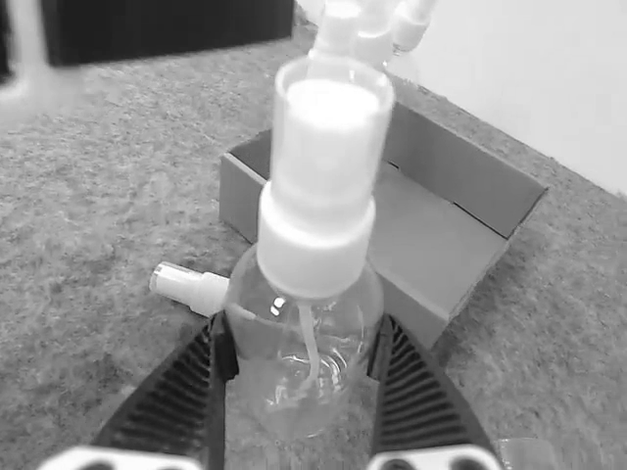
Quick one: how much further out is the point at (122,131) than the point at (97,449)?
10 inches.

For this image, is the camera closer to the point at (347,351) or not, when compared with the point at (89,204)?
Yep

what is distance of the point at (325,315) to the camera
The point at (325,315) sits about 4 inches away.

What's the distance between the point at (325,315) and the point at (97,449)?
Best guess: 2 inches.

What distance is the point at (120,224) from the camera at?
11 inches from the camera.

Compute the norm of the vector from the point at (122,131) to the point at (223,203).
Roughly 4 inches.

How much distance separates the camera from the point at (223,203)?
Estimated at 11 inches.

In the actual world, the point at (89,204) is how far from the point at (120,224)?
Close to 1 inch.

